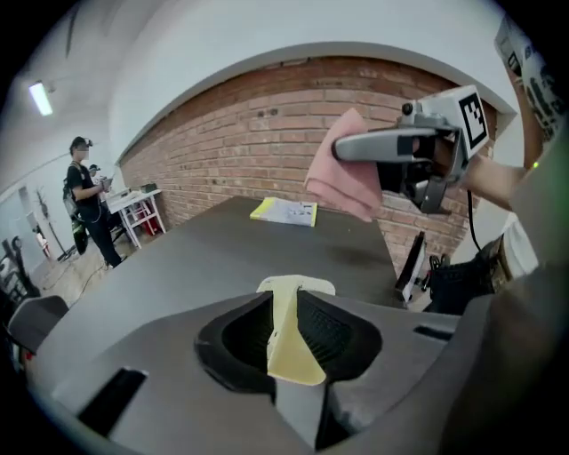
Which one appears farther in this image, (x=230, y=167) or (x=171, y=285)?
(x=230, y=167)

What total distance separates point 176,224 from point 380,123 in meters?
2.058

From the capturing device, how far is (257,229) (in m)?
0.480

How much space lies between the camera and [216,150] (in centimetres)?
71.6

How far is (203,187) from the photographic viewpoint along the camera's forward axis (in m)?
0.908

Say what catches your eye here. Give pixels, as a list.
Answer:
- box [290,350]

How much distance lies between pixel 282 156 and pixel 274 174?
10.0cm

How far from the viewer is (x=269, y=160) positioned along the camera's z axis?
633mm

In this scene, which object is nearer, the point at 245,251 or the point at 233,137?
the point at 245,251

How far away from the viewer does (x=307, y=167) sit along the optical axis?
584mm

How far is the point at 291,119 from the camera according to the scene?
0.501 meters

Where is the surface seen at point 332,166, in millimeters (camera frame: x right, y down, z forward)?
(49, -62, 129)

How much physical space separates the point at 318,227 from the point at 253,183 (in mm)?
461

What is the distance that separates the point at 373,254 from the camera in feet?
1.167

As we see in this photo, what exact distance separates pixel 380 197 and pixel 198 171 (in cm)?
110.3

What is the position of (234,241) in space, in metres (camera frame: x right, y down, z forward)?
(-0.166, 0.050, 0.419)

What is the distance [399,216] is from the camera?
1.664ft

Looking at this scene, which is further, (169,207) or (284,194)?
(169,207)
